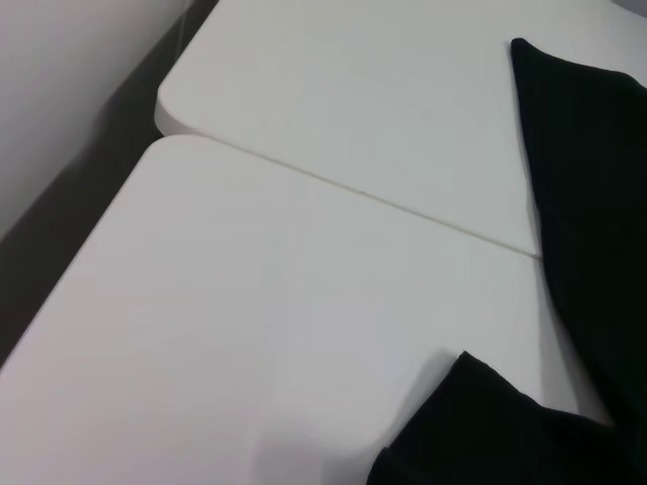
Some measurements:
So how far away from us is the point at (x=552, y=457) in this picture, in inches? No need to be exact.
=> 11 inches.
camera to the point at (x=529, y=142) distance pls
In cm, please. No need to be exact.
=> 47 centimeters from the camera.
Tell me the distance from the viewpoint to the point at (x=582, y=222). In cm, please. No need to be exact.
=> That's 42 centimeters.
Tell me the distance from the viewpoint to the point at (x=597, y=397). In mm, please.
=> 314 millimeters from the camera.
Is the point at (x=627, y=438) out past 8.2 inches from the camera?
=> yes
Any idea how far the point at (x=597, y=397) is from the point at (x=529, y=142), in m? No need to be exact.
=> Roughly 0.22 meters in a straight line.
